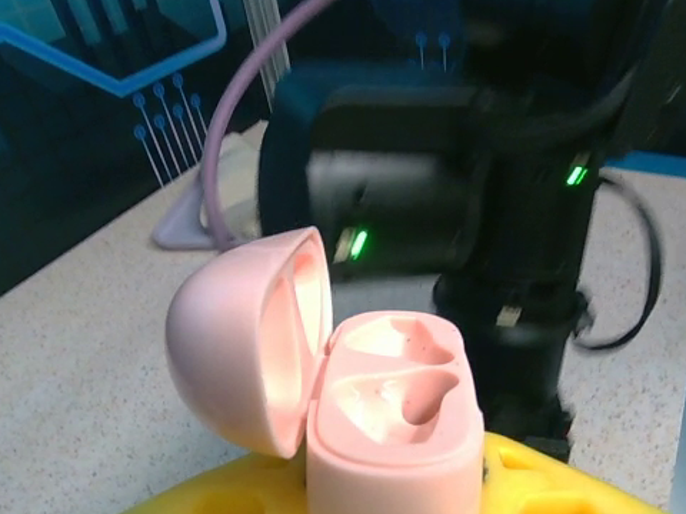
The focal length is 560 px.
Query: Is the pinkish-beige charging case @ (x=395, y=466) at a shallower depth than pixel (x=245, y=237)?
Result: Yep
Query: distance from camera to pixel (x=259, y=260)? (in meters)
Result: 0.070 meters
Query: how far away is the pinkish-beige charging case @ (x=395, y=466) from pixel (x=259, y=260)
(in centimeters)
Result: 3.0 centimeters
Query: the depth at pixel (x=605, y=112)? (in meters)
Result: 0.157 meters
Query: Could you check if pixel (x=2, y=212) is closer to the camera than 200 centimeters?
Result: Yep
